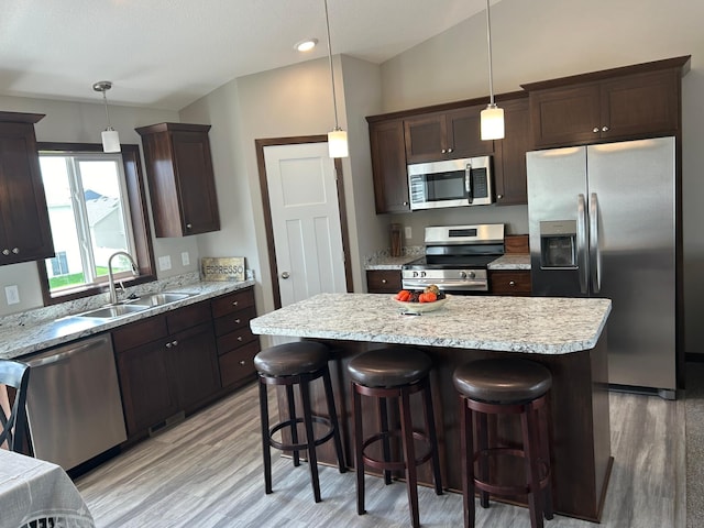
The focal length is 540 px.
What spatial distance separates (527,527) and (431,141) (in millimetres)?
3116

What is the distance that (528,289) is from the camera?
406 centimetres

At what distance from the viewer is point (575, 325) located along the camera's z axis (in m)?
2.29

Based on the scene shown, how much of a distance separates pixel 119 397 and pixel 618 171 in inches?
139

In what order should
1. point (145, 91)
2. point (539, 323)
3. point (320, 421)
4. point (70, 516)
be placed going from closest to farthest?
point (70, 516) < point (539, 323) < point (320, 421) < point (145, 91)

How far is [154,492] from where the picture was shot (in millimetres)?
2982

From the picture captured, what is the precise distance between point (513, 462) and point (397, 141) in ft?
9.84

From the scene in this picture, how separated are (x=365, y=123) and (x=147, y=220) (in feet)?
6.68

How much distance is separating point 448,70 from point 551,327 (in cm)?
314

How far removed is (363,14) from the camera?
3828 mm

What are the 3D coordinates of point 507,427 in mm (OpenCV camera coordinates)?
(721, 756, 2484)

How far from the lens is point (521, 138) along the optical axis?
422 centimetres

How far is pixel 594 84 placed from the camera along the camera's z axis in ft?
11.8

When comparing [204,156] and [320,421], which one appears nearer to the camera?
[320,421]

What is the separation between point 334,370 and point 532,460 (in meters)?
1.17

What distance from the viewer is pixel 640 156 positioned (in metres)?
3.39

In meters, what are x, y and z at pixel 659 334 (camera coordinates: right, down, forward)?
(2.02, 0.47, 3.53)

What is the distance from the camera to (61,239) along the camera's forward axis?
392 centimetres

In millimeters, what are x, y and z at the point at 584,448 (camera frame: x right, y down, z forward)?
(1017, 805, 2346)

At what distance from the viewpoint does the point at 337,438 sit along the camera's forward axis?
2904mm

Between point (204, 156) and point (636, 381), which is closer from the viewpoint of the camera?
point (636, 381)

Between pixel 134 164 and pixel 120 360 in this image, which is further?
pixel 134 164

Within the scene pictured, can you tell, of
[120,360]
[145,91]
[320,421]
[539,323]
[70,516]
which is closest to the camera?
[70,516]
